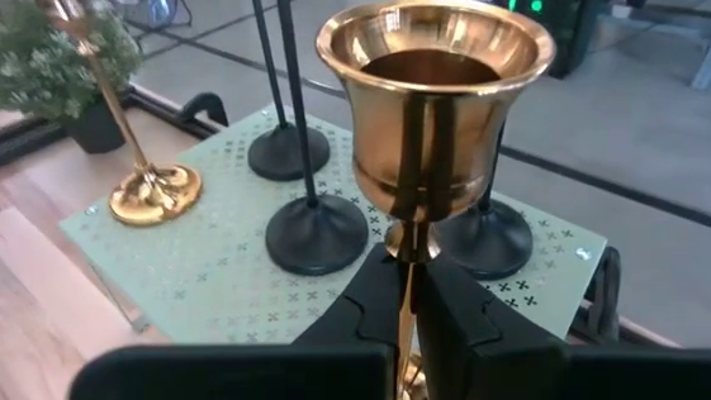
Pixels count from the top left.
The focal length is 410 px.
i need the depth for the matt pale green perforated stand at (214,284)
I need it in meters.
0.25 m
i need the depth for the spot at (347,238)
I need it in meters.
0.26 m
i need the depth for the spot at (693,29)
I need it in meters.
2.41 m
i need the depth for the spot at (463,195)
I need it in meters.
0.08 m
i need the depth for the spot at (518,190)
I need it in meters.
1.60 m
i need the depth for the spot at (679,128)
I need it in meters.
1.86 m
